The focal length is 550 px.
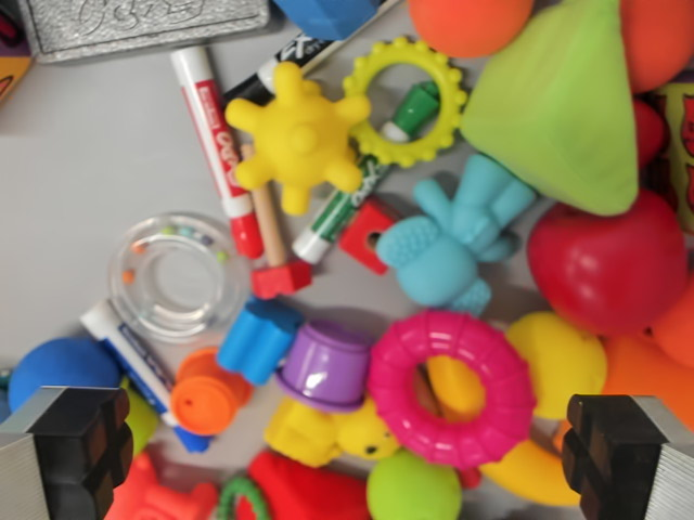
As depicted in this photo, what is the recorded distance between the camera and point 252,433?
388 mm

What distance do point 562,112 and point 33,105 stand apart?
28.9 centimetres

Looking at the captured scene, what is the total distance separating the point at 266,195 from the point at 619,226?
0.19 meters

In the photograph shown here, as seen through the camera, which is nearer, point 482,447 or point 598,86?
point 598,86

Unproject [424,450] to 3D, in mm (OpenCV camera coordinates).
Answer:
(40, 110, 320)

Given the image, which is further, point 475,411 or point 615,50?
point 475,411

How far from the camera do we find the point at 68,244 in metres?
0.35

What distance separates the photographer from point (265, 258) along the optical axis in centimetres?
34.4

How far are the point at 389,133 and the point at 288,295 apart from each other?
12.2 centimetres

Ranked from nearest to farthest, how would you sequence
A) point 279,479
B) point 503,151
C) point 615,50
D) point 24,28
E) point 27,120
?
1. point 615,50
2. point 503,151
3. point 24,28
4. point 27,120
5. point 279,479

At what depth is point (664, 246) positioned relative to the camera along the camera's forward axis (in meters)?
0.27

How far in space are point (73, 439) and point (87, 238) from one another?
288 mm

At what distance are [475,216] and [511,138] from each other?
0.186ft

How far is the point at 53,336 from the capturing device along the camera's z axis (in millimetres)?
369

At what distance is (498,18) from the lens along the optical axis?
0.25m

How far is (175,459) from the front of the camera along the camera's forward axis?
396mm

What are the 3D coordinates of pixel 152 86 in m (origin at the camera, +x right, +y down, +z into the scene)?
(-0.116, -0.100, 0.315)

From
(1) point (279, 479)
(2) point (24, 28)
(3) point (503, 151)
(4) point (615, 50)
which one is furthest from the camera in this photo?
(1) point (279, 479)

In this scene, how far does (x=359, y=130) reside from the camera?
0.30m

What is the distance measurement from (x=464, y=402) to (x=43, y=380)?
24.5 cm

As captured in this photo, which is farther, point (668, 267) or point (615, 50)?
point (668, 267)

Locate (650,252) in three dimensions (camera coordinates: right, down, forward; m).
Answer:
(0.144, -0.004, 0.270)

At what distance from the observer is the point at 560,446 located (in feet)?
1.20
